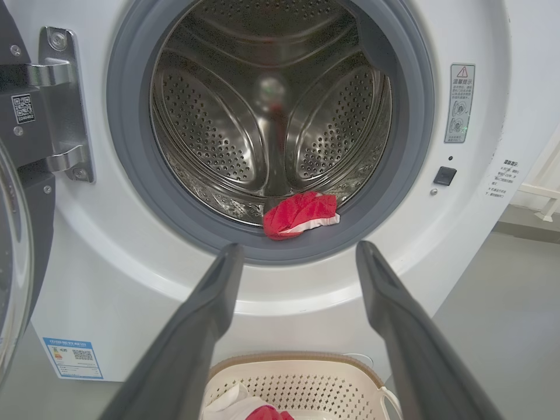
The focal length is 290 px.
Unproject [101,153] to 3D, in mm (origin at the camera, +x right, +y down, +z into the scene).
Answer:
(-179, -57, 293)

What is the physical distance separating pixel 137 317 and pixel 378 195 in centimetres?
35.6

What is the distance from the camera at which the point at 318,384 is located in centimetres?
46.7

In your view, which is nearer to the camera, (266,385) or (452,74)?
(452,74)

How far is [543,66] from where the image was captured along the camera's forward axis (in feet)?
0.813

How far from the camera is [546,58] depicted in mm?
244

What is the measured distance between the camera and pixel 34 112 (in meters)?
0.225

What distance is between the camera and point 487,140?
0.970ft

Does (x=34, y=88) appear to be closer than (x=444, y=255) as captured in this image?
Yes

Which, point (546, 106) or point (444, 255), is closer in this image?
point (546, 106)

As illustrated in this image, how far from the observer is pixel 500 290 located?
35.88 inches

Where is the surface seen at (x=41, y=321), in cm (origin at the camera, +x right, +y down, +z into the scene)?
(-32.1, 15.0, 39.3)

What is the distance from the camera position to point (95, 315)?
391mm

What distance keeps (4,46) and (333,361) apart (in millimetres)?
519

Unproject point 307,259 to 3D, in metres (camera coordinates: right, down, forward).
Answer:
(0.037, 0.067, 0.382)

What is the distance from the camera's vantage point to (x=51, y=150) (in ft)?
0.825

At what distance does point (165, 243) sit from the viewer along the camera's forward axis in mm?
357

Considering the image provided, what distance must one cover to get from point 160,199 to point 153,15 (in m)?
0.179

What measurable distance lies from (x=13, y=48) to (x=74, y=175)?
134 millimetres

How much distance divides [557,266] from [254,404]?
139.7 centimetres

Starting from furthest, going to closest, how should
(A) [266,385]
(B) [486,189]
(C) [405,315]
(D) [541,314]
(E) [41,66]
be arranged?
(D) [541,314] → (A) [266,385] → (B) [486,189] → (E) [41,66] → (C) [405,315]

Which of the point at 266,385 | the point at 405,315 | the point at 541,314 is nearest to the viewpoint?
the point at 405,315

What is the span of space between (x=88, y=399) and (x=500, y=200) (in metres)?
0.678
